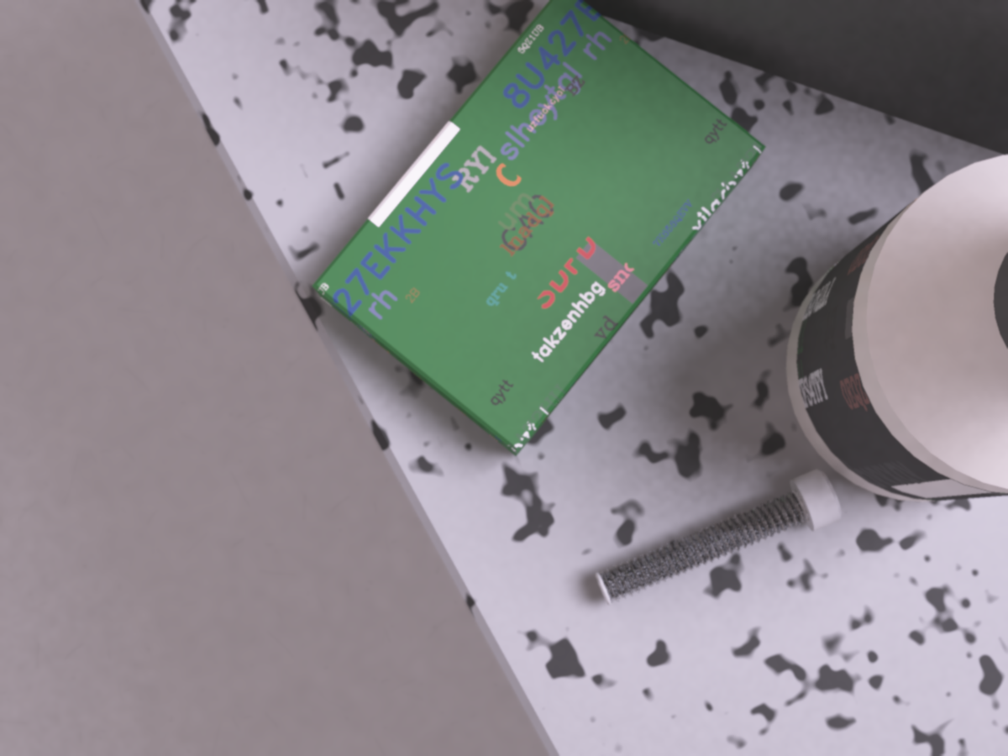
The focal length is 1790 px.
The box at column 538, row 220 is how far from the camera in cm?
About 38.7 centimeters.
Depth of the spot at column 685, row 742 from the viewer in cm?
Roughly 40.0 centimeters from the viewpoint.
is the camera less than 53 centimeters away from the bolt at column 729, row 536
yes
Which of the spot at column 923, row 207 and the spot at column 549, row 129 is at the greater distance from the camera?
Farther: the spot at column 549, row 129
